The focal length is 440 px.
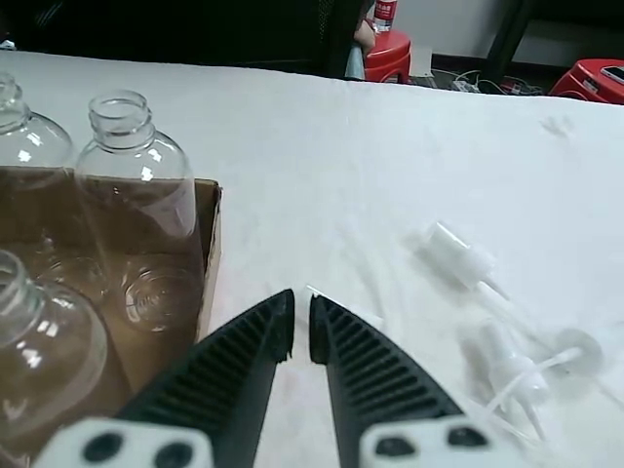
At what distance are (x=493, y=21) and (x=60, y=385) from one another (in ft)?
6.867

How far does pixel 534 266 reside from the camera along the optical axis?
0.894 ft

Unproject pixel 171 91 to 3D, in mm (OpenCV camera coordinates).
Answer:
(-121, -116, 358)

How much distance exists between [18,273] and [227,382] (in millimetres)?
51

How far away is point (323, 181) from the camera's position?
304mm

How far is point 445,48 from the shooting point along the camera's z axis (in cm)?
190.3

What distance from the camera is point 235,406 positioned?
0.286 feet

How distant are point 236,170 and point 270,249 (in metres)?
0.075

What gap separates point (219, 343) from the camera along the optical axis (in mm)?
107

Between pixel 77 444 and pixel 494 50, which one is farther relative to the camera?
pixel 494 50

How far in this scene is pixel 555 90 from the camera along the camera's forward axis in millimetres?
1360

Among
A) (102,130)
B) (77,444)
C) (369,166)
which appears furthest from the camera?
(369,166)

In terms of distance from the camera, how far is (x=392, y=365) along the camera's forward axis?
10.1 cm

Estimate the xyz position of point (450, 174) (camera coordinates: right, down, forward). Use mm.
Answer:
(97, -45, 328)

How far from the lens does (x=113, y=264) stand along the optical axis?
184 millimetres

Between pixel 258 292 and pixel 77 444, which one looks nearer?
pixel 77 444

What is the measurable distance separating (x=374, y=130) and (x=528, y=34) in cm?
186.4

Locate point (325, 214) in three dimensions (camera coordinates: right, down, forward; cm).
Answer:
(0.3, -1.3, 28.2)

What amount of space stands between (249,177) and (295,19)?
1.042 feet

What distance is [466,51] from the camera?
6.282 feet

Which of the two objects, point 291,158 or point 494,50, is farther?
point 494,50

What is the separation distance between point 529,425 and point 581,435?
25mm

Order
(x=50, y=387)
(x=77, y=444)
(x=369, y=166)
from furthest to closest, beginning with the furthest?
(x=369, y=166)
(x=50, y=387)
(x=77, y=444)
